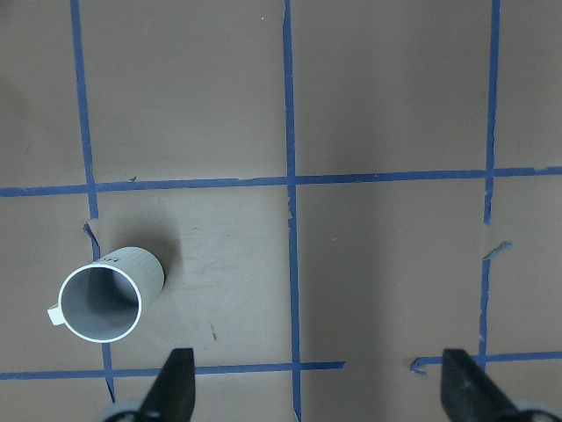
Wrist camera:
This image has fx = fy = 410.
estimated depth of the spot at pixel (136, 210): 49 centimeters
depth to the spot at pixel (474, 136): 48 centimeters
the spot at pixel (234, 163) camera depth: 48 centimeters
